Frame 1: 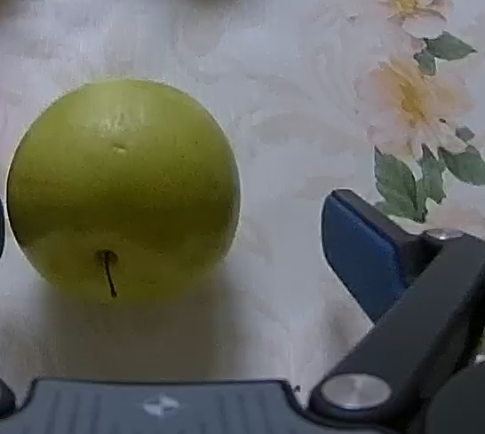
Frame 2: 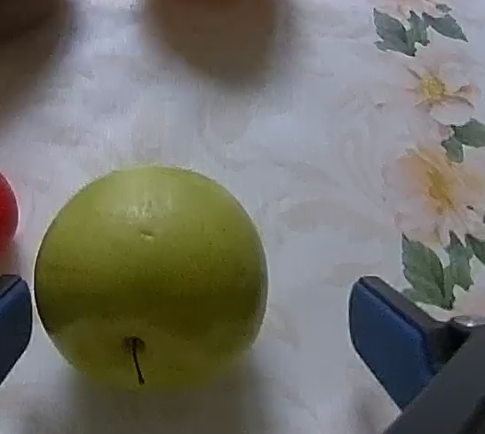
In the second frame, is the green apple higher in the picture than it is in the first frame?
no
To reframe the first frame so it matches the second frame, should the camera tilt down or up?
up
